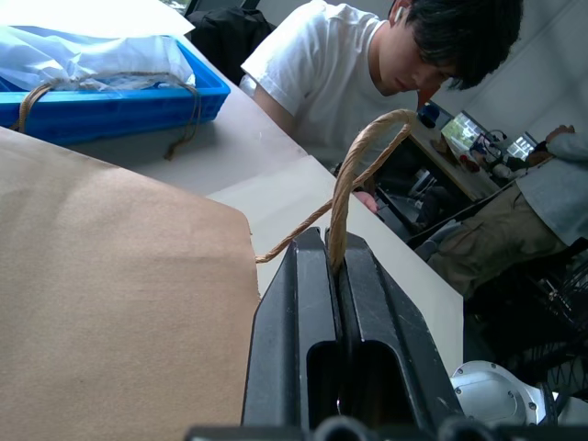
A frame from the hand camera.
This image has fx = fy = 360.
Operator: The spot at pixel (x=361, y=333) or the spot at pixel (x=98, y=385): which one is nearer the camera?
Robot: The spot at pixel (x=361, y=333).
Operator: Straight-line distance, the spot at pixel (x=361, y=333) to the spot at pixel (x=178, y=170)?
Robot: Around 15 inches.
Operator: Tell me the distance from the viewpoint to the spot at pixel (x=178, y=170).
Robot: Around 16 inches.
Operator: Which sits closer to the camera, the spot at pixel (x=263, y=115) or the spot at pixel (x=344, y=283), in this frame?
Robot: The spot at pixel (x=344, y=283).
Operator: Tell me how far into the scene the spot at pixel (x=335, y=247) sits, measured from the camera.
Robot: Around 3 inches.
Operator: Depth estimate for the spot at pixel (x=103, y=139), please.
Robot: Around 15 inches.
